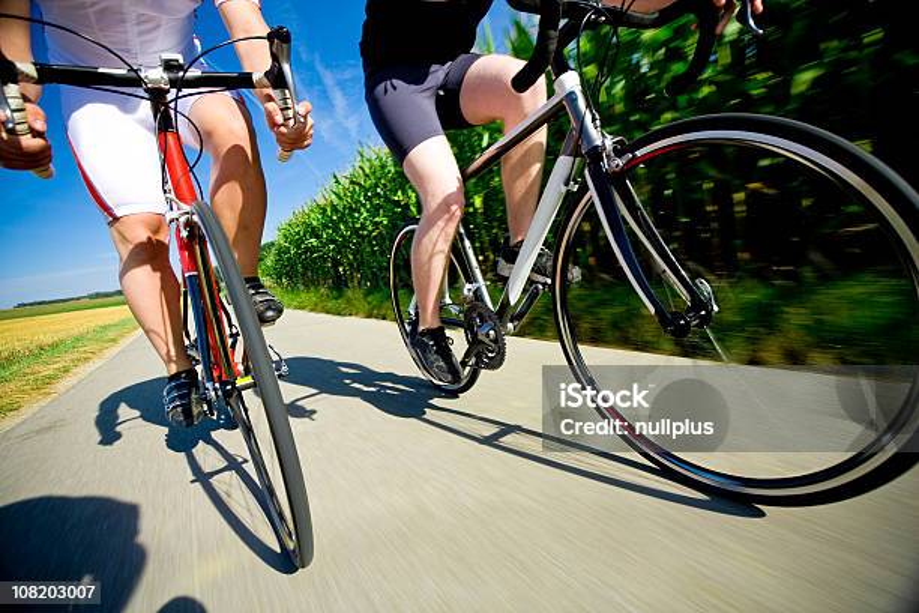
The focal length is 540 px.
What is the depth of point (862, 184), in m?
0.834
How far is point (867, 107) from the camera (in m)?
1.447
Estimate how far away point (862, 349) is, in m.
1.355
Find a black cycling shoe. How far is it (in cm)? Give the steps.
Pixel: (436, 353)
Edge pixels: (413, 326), (457, 382)
Apparent size = √((457 − 413)² + (382 − 326)²) = 71 px
Actual size ≈ 21.1 cm
Depth = focal length × actual size / apparent size = 540 × 21.1 / 71 = 160.5 cm
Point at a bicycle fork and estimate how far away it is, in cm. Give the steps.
Pixel: (617, 224)
Edge pixels: (557, 80), (690, 329)
Apparent size = √((690 − 557)² + (329 − 80)²) = 282 px
Actual size ≈ 59.3 cm
Depth = focal length × actual size / apparent size = 540 × 59.3 / 282 = 113.6 cm
